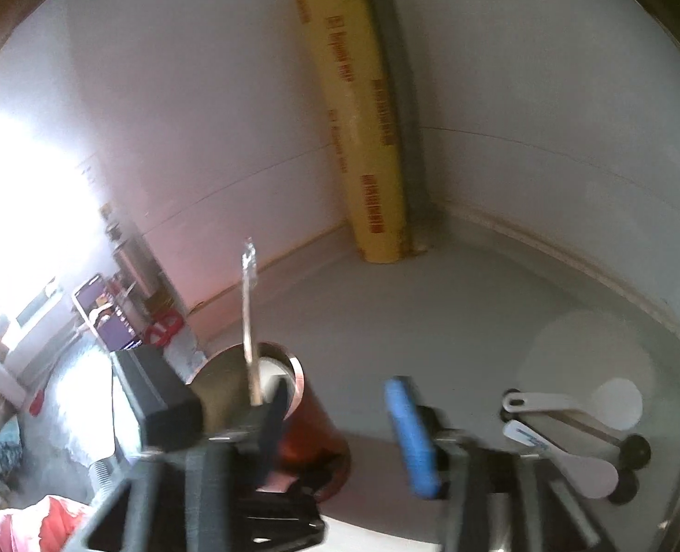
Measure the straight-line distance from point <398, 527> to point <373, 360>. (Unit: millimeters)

Roughly 181 mm.

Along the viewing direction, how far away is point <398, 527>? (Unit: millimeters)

The camera is 162 mm from point <398, 527>.

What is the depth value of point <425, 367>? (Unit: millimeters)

About 284 mm.

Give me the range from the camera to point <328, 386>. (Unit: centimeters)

I'd estimate 29.0 cm.

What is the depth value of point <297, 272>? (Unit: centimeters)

Point <297, 272> sits about 45.0 cm away.

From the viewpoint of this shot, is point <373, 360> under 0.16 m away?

No

